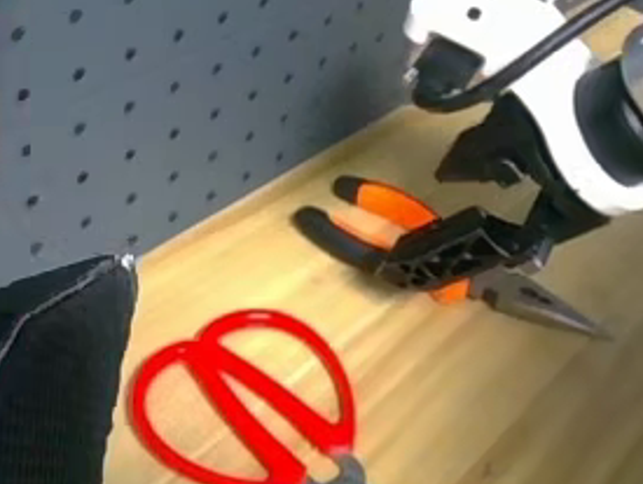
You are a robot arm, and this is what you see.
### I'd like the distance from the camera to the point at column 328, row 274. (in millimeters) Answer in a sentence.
Measured from the camera, the point at column 328, row 274 is 429 millimeters away.

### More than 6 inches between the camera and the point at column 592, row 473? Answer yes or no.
Yes.

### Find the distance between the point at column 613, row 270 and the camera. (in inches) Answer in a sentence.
The point at column 613, row 270 sits 18.0 inches from the camera.

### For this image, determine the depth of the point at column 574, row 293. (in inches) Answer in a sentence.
The point at column 574, row 293 sits 17.4 inches from the camera.

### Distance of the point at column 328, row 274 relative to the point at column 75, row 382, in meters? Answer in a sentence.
Between the point at column 75, row 382 and the point at column 328, row 274, the distance is 0.343 meters.

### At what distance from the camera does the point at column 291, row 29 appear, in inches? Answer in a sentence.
The distance between the lens and the point at column 291, row 29 is 16.5 inches.

